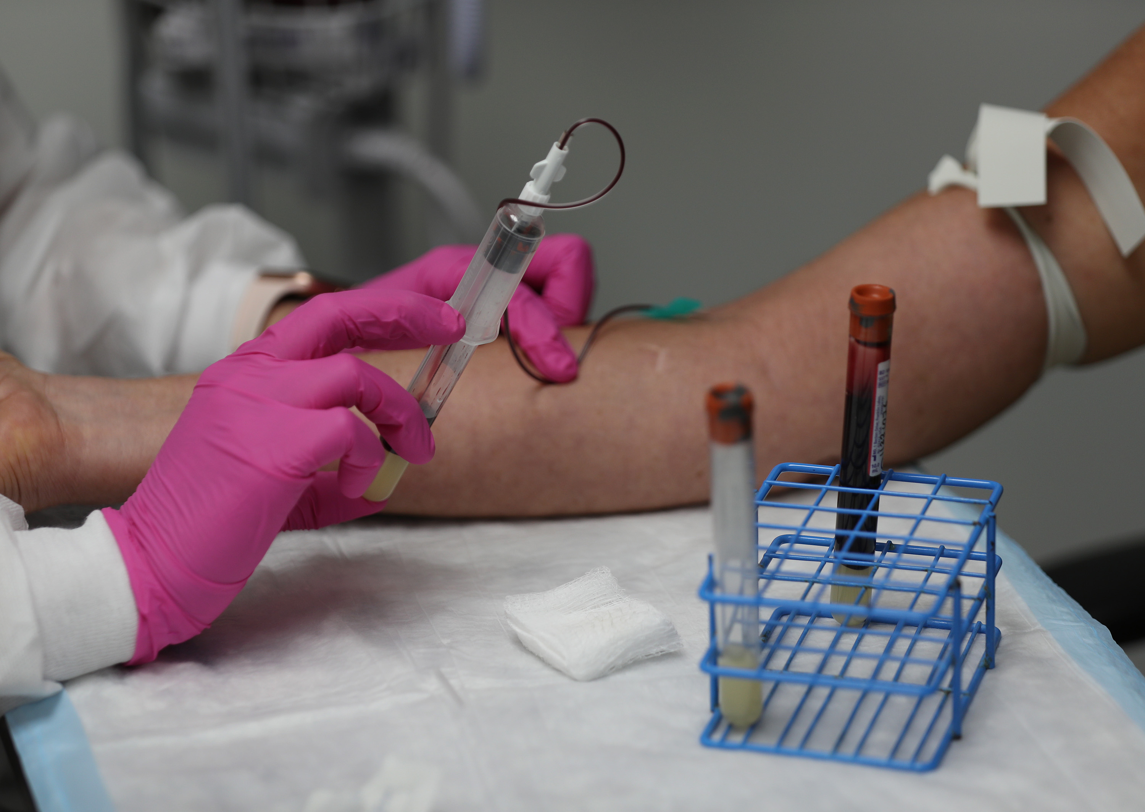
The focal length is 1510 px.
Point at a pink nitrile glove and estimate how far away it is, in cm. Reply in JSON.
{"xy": [271, 452], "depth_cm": 53.1}
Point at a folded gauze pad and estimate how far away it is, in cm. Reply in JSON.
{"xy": [590, 627], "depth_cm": 55.5}
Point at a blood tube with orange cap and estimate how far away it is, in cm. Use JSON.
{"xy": [734, 551], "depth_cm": 48.4}
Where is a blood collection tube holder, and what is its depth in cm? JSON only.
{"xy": [897, 635], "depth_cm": 53.7}
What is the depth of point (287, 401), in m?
0.546
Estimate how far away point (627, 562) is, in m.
0.641
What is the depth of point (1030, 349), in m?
0.713
